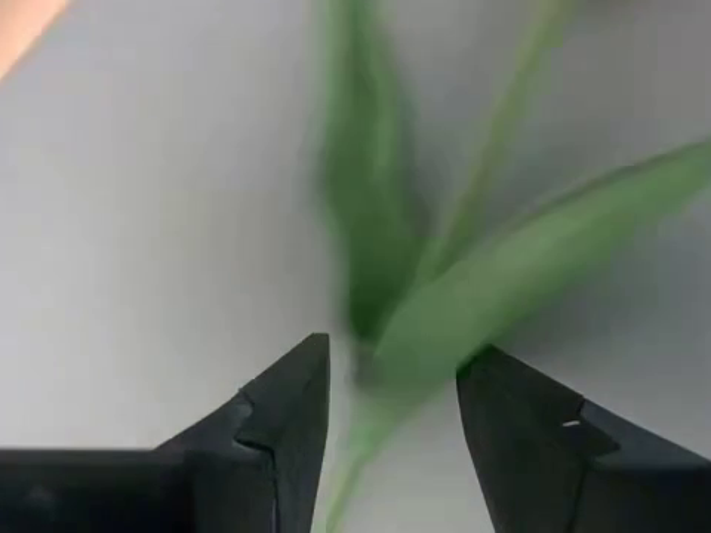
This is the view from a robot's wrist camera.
**What's the depth to the point at (28, 171) in cm?**
11.1 cm

**Give me the depth of the point at (473, 379). Use cm.**
9.2 cm

**What's the depth of the point at (662, 77) in this frame in cm?**
7.6 cm

